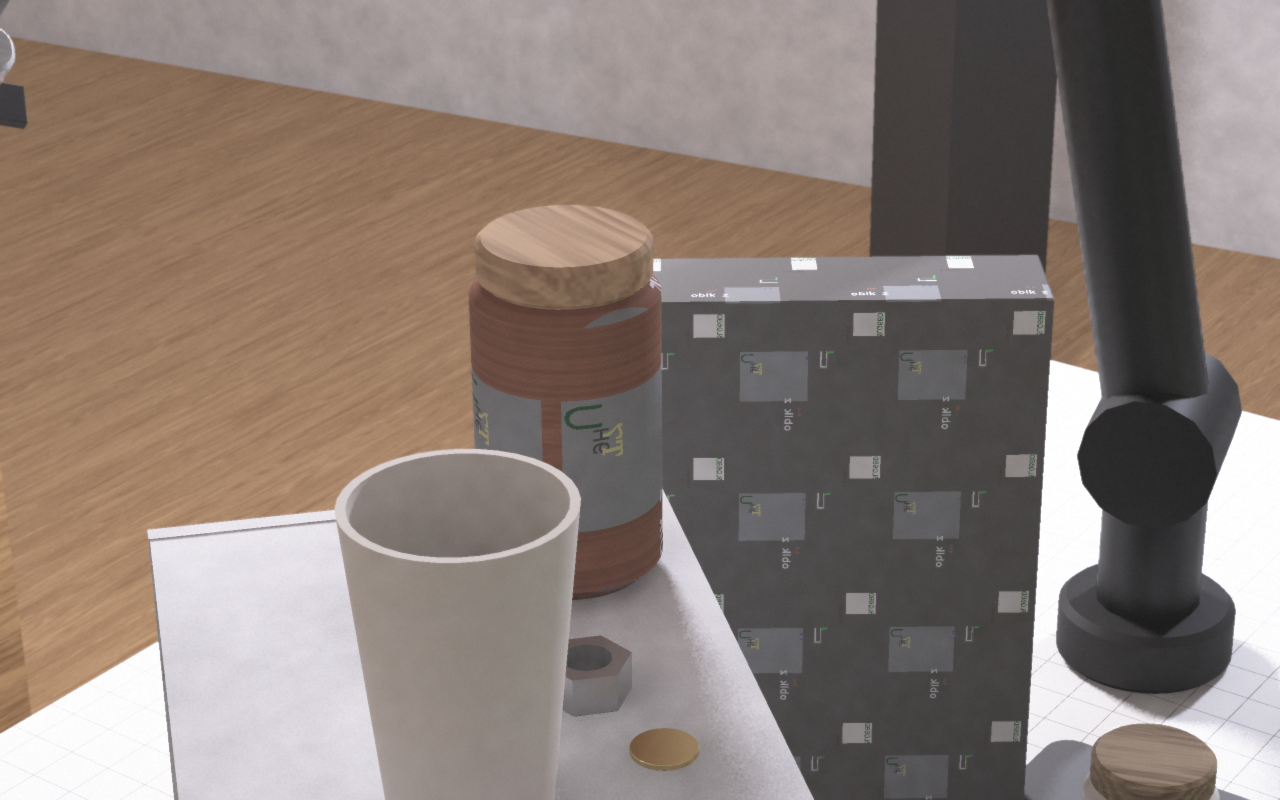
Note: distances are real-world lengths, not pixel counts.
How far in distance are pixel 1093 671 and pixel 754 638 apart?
0.870 ft

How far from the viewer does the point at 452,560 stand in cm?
74.1

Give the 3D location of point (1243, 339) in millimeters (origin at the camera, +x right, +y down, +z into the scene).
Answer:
(869, -87, 3924)

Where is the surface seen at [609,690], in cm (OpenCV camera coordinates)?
(-1.0, 9.3, 87.0)

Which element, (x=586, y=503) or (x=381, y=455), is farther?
(x=381, y=455)

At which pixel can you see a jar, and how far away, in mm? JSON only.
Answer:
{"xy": [576, 373], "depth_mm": 896}

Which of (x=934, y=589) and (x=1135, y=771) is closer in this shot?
(x=1135, y=771)

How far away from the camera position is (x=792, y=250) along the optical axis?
4244 millimetres

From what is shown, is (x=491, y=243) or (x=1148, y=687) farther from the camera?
(x=1148, y=687)

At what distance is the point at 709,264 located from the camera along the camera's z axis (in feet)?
4.138

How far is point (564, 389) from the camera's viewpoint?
0.898m

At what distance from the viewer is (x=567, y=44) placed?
4.662 meters

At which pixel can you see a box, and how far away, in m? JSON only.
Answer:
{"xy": [869, 502], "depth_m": 1.265}

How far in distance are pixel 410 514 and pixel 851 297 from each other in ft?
1.510

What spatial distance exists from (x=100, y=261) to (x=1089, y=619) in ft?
9.768

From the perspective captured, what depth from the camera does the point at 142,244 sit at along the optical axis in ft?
14.079

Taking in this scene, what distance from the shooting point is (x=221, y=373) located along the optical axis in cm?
385.1

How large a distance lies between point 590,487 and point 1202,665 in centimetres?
64.8

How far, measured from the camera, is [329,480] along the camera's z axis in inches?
139.68
